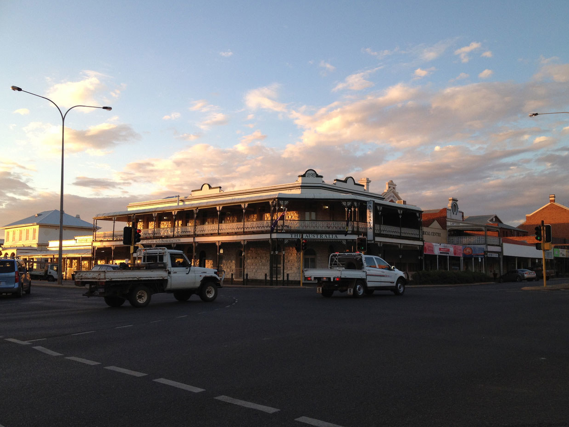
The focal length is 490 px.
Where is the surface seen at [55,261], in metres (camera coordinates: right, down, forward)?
(-31.40, 6.53, 66.94)

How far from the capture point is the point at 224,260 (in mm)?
46192

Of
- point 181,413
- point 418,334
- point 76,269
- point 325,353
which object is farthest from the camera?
point 76,269

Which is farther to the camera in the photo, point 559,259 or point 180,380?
point 559,259

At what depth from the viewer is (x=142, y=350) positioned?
8.64 m

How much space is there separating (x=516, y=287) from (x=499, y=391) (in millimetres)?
30520

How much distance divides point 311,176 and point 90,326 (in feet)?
108

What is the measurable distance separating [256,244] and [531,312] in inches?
1177

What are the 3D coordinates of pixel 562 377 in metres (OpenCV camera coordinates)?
(3.75, 2.21, 6.60)

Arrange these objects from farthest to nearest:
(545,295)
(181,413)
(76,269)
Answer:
(76,269) > (545,295) > (181,413)

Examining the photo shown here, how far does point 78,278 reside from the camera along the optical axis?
16662 mm

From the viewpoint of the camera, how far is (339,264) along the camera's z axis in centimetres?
2338

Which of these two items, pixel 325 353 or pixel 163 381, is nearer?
pixel 163 381

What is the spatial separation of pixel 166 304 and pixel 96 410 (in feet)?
45.3

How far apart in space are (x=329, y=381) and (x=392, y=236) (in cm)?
3739

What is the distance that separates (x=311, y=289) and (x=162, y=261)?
46.0 feet

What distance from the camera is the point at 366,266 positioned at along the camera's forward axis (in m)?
22.4

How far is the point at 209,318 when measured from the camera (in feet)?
44.1

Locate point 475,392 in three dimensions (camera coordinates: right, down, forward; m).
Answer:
(2.26, 2.12, 5.78)

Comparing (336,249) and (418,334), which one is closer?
(418,334)

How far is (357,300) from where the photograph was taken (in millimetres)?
20510

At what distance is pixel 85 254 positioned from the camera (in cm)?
5955

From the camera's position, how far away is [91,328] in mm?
11718
